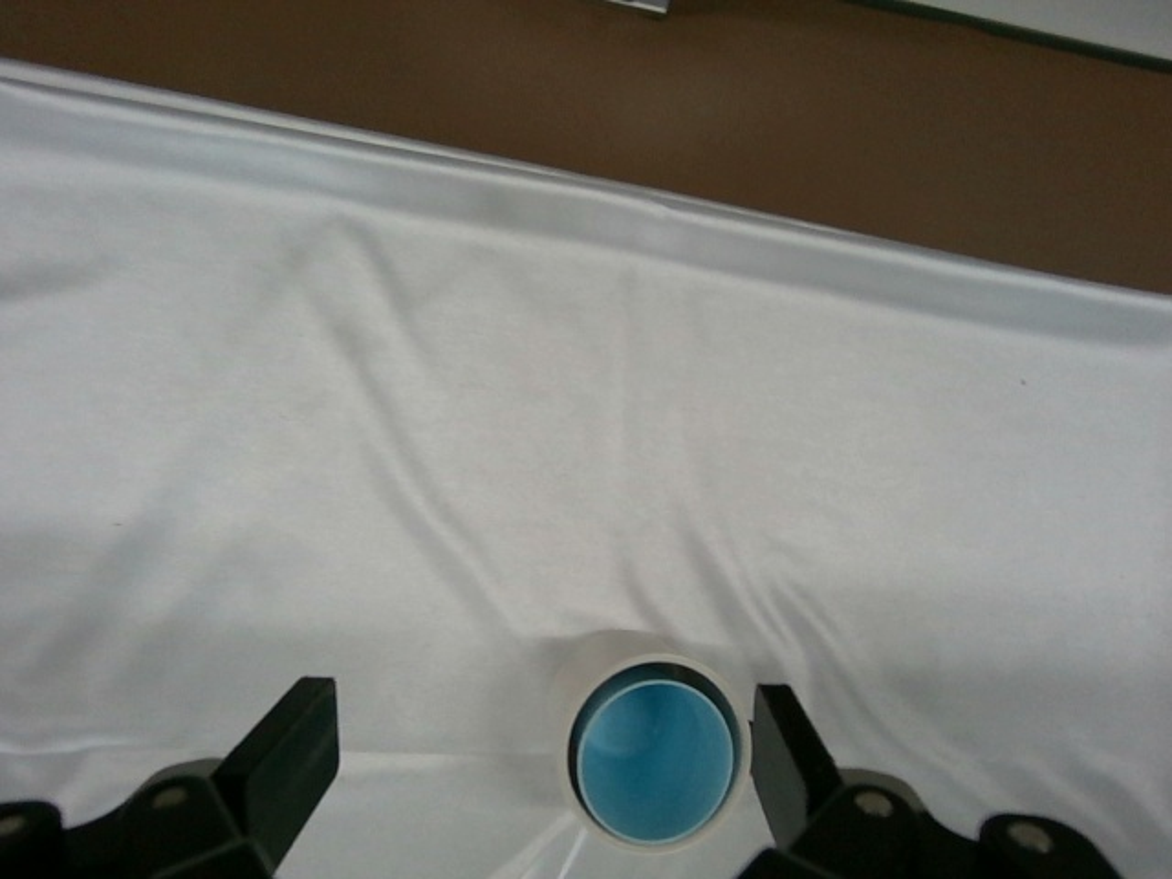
For someone standing behind the camera and looking the same way, is the cloth near column 392, row 416 to their right or left?
A) right
B) left
Answer: B
With x growing to the right, is centre_x minus the cloth near column 392, row 416's x less than zero?
A) yes
B) no
Answer: B
